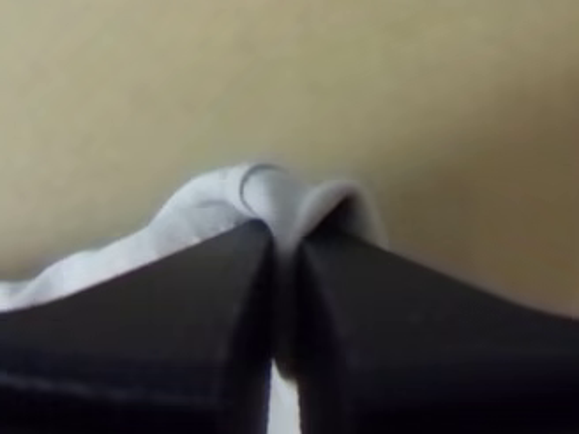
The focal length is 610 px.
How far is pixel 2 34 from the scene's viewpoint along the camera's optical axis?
283mm

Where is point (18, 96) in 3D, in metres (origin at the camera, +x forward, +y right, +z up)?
(0.263, -0.128, 0.052)

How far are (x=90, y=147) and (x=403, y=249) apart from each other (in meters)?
0.132

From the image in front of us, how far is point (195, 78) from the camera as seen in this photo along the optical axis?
237 mm

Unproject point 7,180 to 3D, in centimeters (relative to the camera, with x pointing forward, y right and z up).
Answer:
(24.6, -12.3, 1.1)

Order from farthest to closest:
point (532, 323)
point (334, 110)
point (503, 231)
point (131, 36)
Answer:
point (131, 36) > point (334, 110) > point (503, 231) > point (532, 323)

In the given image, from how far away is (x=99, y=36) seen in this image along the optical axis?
0.261 m

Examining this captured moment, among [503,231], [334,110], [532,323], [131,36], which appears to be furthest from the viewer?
[131,36]

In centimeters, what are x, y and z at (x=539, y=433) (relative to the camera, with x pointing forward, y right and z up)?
(4.3, 1.9, -1.8)

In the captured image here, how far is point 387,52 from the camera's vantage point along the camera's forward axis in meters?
0.216

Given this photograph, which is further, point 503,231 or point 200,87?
point 200,87

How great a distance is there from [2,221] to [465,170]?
0.185m

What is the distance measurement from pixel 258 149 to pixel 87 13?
0.124 meters

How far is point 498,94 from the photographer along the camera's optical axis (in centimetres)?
19.9

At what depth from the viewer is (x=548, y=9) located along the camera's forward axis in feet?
0.666

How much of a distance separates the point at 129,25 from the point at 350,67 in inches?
4.25

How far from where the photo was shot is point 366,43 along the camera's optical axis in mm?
221

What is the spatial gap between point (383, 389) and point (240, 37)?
0.216 metres

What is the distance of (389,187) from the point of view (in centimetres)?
19.9

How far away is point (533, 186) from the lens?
185 millimetres

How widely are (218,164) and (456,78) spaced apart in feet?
0.299

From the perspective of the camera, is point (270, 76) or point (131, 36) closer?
point (270, 76)

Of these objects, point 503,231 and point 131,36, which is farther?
point 131,36
